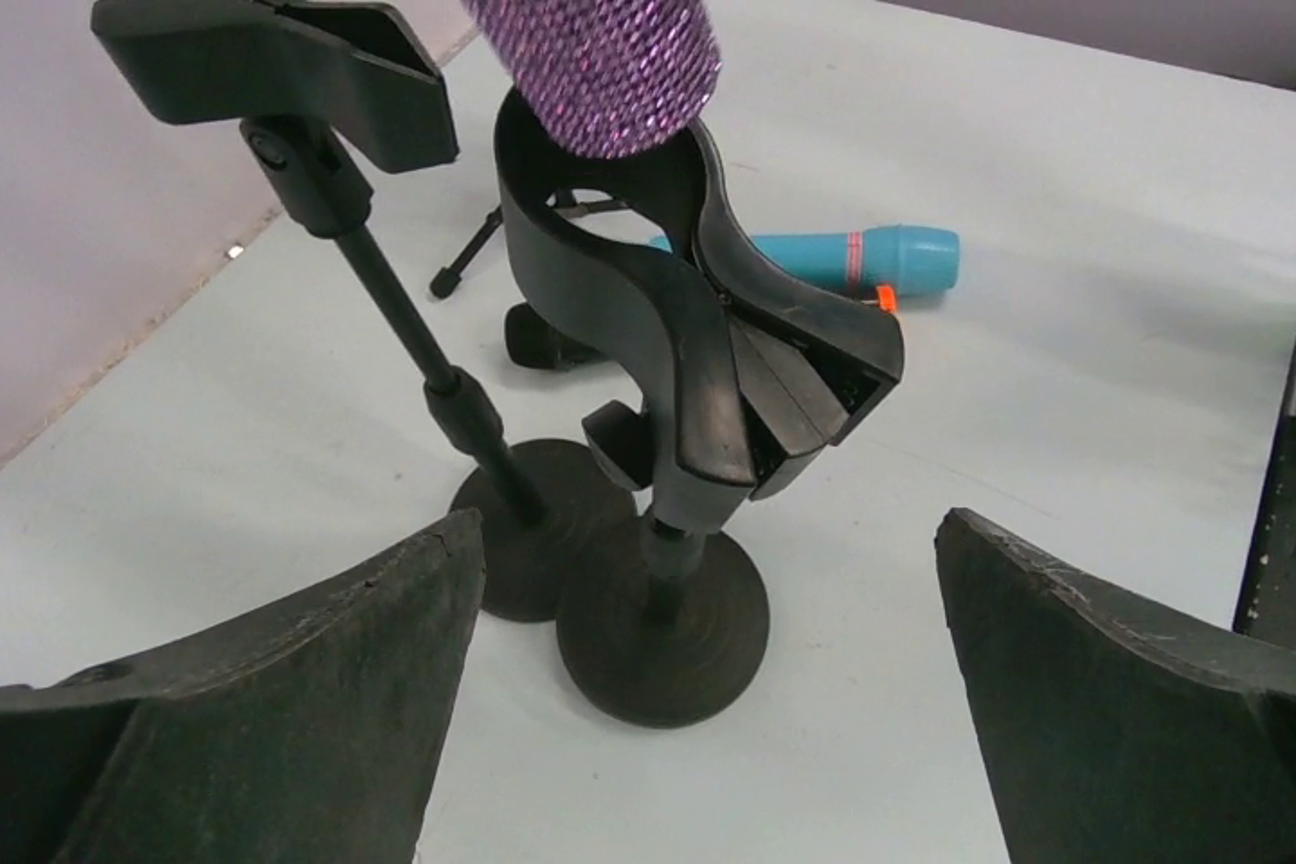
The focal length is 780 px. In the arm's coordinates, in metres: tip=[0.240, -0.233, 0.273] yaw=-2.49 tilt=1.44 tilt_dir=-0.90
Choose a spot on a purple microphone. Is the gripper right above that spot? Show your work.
Purple microphone: at (612, 62)
Spot straight below the gripper: (766, 766)
Offset right in the image ≈ -0.011 m
Offset up in the image ≈ 0.058 m
Image right, in the arm's axes = (cos(yaw), sin(yaw)) = (cos(-2.49), sin(-2.49)) = (-0.795, -0.606)
Image up, in the arm's axes = (-sin(yaw), cos(yaw)) = (0.606, -0.795)
Move = offset right × image right + offset up × image up = -0.011 × (-0.795, -0.606) + 0.058 × (0.606, -0.795) = (0.044, -0.039) m
Target = tip + move = (0.240, -0.233) + (0.044, -0.039) = (0.284, -0.272) m
Distance to move = √(0.044² + (-0.039)²) = 0.059 m
Lined up (within 0.02 m)? 0.059 ≥ 0.02, so no
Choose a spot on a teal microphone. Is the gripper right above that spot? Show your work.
Teal microphone: at (904, 256)
Spot straight below the gripper: (766, 766)
Offset right in the image ≈ 0.098 m
Offset up in the image ≈ 0.289 m
Image right, in the arm's axes = (cos(yaw), sin(yaw)) = (cos(-2.49), sin(-2.49)) = (-0.795, -0.606)
Image up, in the arm's axes = (-sin(yaw), cos(yaw)) = (0.606, -0.795)
Move = offset right × image right + offset up × image up = 0.098 × (-0.795, -0.606) + 0.289 × (0.606, -0.795) = (0.097, -0.289) m
Target = tip + move = (0.240, -0.233) + (0.097, -0.289) = (0.337, -0.522) m
Distance to move = √(0.097² + (-0.289)²) = 0.305 m
Lined up (within 0.02 m)? 0.305 ≥ 0.02, so no
